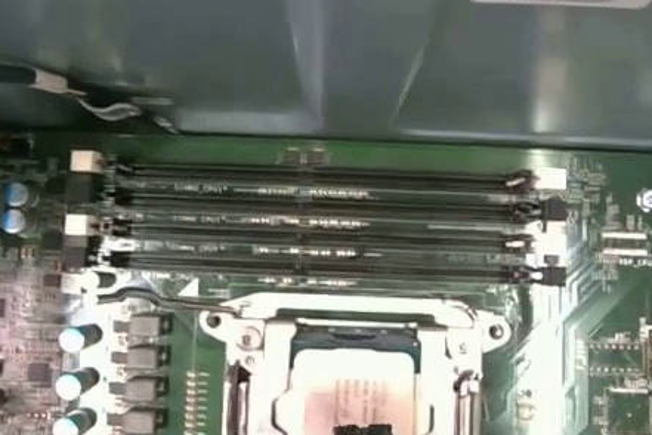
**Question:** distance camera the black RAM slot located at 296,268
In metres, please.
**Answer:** 0.20

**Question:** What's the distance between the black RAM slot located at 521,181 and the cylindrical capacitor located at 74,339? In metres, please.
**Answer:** 0.16

